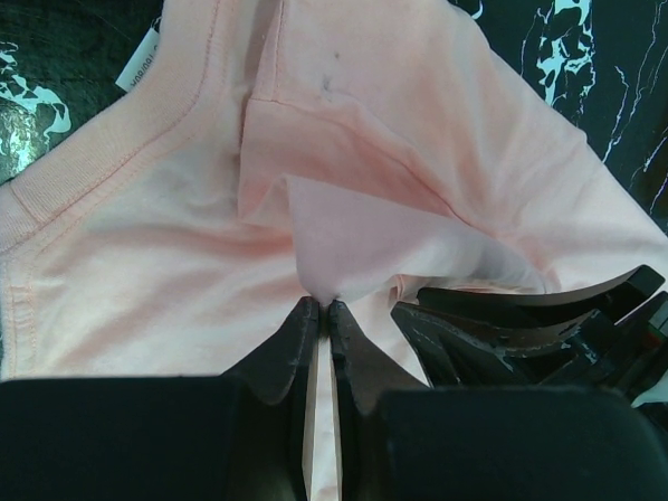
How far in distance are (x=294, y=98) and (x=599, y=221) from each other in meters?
0.239

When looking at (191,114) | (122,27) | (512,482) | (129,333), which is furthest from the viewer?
(129,333)

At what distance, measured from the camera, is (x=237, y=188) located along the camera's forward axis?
20.2 centimetres

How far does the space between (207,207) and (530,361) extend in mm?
152

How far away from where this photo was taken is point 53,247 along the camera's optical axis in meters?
0.177

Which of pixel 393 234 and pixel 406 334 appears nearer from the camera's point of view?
pixel 393 234

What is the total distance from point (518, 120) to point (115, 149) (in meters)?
0.208

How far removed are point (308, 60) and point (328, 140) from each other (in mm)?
36

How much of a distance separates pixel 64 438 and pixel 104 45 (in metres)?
0.172

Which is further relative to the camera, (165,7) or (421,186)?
(421,186)

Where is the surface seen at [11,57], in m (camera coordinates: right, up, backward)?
(-0.114, 0.068, -0.152)

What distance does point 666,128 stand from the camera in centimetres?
31.1

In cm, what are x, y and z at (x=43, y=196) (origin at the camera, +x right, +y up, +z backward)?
(-11.5, 2.1, -16.9)

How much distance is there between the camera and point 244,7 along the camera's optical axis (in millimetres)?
175

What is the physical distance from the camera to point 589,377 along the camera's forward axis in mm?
149

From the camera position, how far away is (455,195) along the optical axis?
24.5 cm

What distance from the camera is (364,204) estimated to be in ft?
0.620

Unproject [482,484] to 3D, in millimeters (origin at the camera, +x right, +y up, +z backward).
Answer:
(10, -16, -30)

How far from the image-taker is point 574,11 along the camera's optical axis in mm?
242

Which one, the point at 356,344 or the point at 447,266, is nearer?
the point at 356,344

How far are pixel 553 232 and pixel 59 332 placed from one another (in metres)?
0.291

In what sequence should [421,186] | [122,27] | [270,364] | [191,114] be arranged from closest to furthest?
[270,364] → [122,27] → [191,114] → [421,186]

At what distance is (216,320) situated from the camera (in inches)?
8.57
